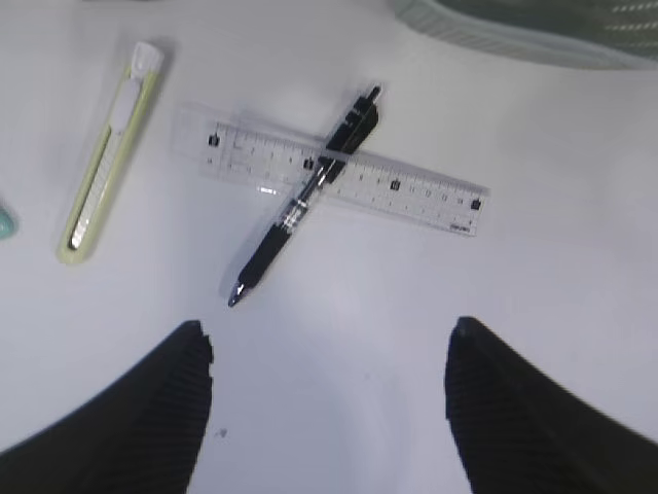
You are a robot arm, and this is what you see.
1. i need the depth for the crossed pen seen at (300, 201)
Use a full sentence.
The crossed pen seen at (300, 201) is at a depth of 27.4 cm.
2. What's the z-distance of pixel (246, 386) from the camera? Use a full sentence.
Pixel (246, 386) has a depth from the camera of 30.1 cm.
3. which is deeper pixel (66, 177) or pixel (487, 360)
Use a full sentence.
Of pixel (66, 177) and pixel (487, 360), the camera is farther from pixel (66, 177).
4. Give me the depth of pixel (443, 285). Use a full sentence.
Along the camera's viewing axis, pixel (443, 285) is 29.7 cm out.
